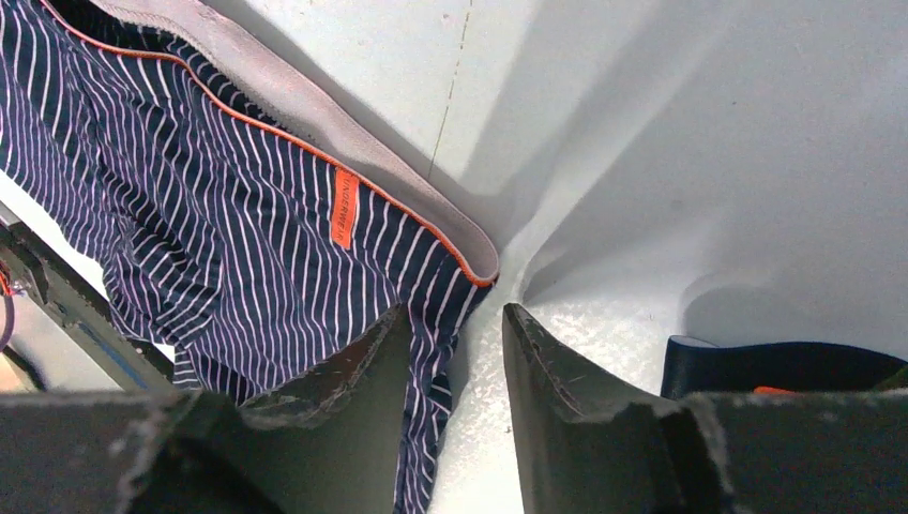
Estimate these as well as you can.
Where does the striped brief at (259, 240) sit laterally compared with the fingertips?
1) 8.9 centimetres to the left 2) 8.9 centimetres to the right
1)
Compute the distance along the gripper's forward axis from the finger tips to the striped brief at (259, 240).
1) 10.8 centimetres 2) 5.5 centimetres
2)
